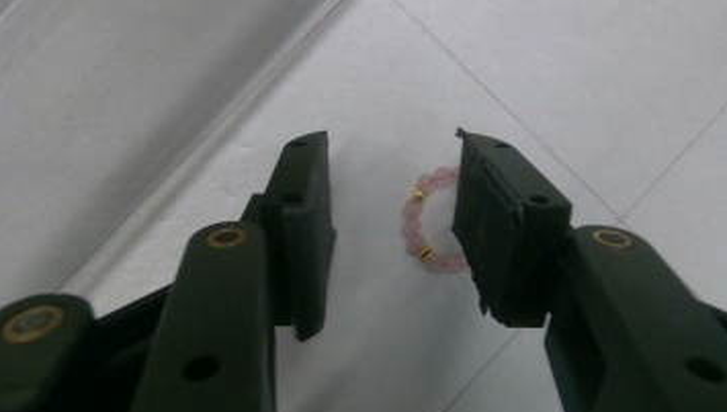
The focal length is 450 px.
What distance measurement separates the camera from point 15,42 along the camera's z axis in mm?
114

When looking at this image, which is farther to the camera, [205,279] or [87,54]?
[87,54]

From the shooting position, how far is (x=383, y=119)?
0.116 m

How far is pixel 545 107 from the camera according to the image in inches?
4.60

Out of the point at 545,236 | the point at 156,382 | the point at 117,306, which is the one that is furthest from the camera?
the point at 117,306

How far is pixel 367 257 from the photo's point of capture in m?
0.115

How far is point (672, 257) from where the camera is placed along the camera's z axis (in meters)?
0.117

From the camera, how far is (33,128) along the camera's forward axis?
0.373 feet

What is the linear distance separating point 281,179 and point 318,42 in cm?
4.9

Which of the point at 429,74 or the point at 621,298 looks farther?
the point at 429,74

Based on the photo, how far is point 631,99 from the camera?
0.118 meters

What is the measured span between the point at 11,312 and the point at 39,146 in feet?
0.234

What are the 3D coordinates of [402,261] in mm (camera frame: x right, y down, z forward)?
(10, 14, 115)

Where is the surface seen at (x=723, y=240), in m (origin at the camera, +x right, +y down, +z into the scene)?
(0.096, 0.009, 0.117)

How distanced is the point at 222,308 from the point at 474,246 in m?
0.053

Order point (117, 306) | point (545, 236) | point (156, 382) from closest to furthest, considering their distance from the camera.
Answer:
point (156, 382)
point (545, 236)
point (117, 306)

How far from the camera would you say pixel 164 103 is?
0.377ft

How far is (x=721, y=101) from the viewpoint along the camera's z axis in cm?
11.8

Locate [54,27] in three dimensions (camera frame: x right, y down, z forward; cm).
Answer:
(-7.9, -4.6, 11.4)

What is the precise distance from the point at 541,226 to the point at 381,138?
53 mm
